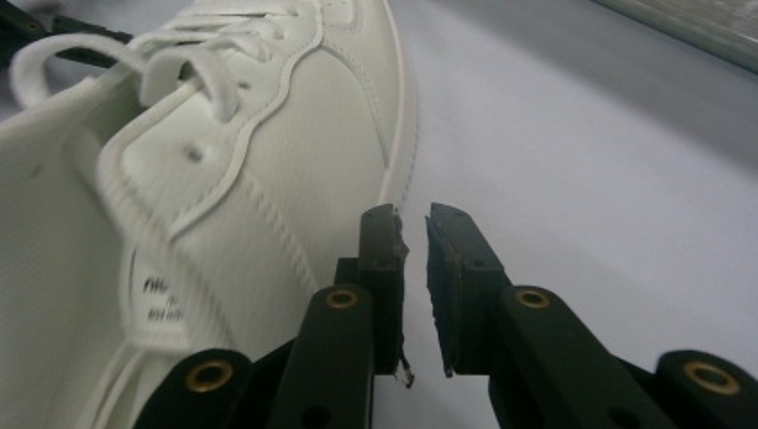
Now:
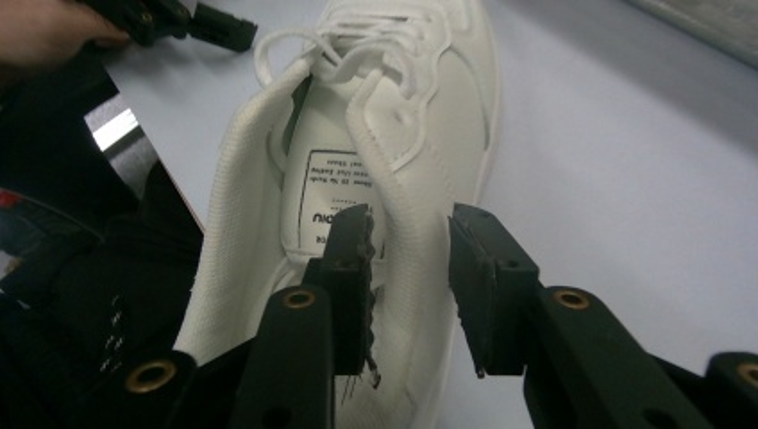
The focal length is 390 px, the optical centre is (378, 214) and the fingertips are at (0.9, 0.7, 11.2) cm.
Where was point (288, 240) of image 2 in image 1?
[122, 315]
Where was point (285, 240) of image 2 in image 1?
[120, 315]
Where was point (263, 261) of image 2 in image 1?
[95, 347]
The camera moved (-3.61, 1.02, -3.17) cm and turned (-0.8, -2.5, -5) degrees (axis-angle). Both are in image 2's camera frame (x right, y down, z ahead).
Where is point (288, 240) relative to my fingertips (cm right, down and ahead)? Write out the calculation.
Match in image 1: (122, 315)
Lens distortion: small
Without the rotation = (122, 315) rotated by (0.8, 2.5, 5) degrees = (139, 285)
Disparity in x = 139 - 288 = -149 px
Pixels from centre = 139 - 378 = -239 px
Depth = (focal length × move right - pixels from centre × move ahead) / disparity = (390 × (-3.61) - (-239) × (-3.17)) / (-149) = (-1407.9 - 757.63) / (-149) = -2165.53 / (-149) = 14.5 cm
Right of the camera = (x - centre x) × depth / focal length = (288 - 378) × 14.5 / 390 = -3.3 cm
Down from the camera = (y - centre y) × depth / focal length = (240 - 214) × 14.5 / 390 = 1.0 cm
Offset = (right, down, depth) - fingertips = (-3.3, 1.0, 14.5) - (0.9, 0.7, 11.2) = (-4.2, 0.3, 3.3) cm
Between the fingers? no
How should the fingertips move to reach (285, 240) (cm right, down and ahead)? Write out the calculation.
Match in image 1: (120, 315)
Lens distortion: small
Without the rotation = (120, 315) rotated by (0.8, 2.5, 5) degrees = (137, 285)
Disparity in x = 137 - 285 = -148 px
Pixels from centre = 137 - 378 = -241 px
Depth = (focal length × move right - pixels from centre × move ahead) / disparity = (390 × (-3.61) - (-241) × (-3.17)) / (-148) = (-1407.9 - 763.97) / (-148) = -2171.87 / (-148) = 14.7 cm
Right of the camera = (x - centre x) × depth / focal length = (285 - 378) × 14.7 / 390 = -3.5 cm
Down from the camera = (y - centre y) × depth / focal length = (240 - 214) × 14.7 / 390 = 1.0 cm
Offset = (right, down, depth) - fingertips = (-3.5, 1.0, 14.7) - (0.9, 0.7, 11.2) = (-4.4, 0.3, 3.5) cm
Between the fingers? no
